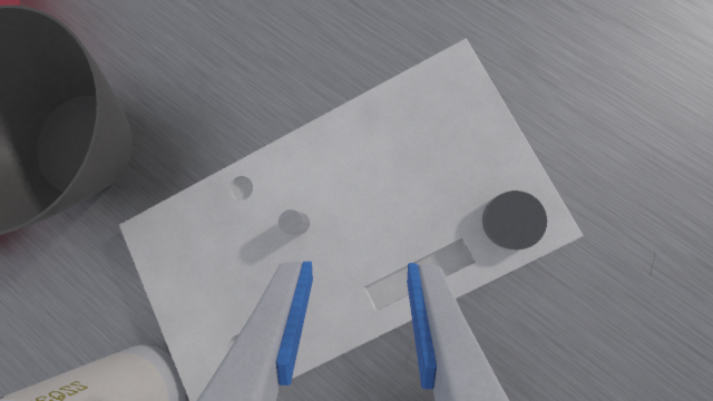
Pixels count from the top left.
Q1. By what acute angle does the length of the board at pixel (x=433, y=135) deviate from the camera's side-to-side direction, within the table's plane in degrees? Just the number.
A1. 27

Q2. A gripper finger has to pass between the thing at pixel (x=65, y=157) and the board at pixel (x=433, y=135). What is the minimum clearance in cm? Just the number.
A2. 1.9

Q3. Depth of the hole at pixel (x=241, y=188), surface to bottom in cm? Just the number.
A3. 0.4

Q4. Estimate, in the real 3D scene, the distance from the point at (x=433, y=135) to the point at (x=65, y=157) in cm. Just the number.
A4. 20.3

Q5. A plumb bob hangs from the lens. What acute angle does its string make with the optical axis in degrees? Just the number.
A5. 9

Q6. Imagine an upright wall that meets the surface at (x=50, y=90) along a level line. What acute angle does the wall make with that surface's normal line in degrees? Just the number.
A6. 63

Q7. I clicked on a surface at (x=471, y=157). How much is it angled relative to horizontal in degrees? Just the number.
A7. 0

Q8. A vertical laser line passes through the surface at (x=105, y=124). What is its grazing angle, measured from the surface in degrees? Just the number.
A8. 20

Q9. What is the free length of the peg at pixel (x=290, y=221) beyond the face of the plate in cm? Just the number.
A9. 1.5

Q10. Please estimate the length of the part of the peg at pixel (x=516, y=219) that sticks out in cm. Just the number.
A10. 0.8

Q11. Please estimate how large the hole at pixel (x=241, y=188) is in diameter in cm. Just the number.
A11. 1.3

